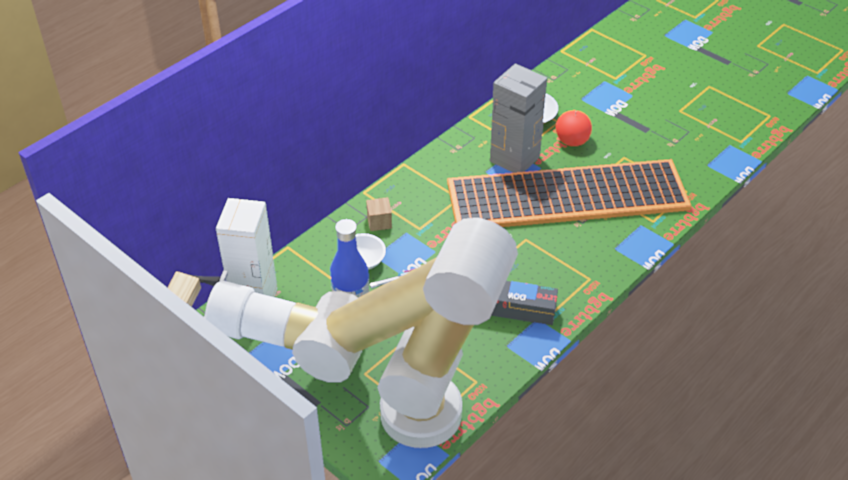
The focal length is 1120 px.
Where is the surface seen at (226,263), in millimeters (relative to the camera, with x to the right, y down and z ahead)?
(-317, 38, 1797)

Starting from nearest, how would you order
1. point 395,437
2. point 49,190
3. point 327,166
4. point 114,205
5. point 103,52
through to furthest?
1. point 395,437
2. point 49,190
3. point 114,205
4. point 327,166
5. point 103,52

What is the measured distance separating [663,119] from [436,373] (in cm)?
90.4

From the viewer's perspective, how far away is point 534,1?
9.383 ft

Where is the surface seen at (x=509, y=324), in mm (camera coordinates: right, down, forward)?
(143, 141, 1870)

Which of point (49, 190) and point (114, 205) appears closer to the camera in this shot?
point (49, 190)

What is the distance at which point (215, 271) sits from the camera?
2.414 metres

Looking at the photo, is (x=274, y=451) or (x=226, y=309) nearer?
(x=274, y=451)

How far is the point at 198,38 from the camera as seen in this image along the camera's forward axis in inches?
146.94

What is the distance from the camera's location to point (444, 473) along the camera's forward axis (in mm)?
2546

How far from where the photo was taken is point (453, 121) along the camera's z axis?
2.851 meters

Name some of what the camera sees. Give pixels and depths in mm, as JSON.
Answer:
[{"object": "keyboard", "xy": [569, 194], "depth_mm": 2072}]

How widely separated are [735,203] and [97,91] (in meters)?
1.982

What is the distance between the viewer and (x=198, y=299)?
95.16 inches

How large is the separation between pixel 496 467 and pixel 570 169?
0.794 m

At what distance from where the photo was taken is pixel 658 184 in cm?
209.0

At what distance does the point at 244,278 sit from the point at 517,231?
511 millimetres

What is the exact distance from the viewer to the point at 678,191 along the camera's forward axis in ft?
6.799
